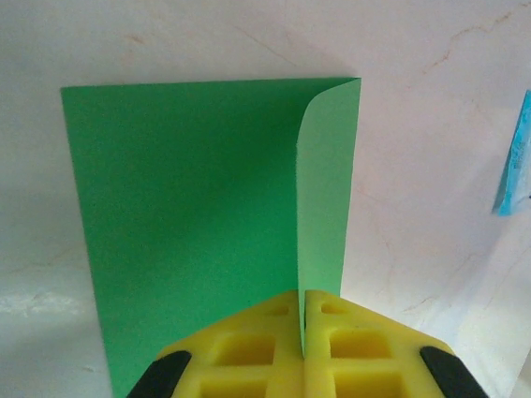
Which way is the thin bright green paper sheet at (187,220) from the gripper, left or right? Left.
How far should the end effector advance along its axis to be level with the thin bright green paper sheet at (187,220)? 0.021 metres.
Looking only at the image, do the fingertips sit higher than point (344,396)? Yes.
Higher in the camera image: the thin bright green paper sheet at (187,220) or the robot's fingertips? The thin bright green paper sheet at (187,220).
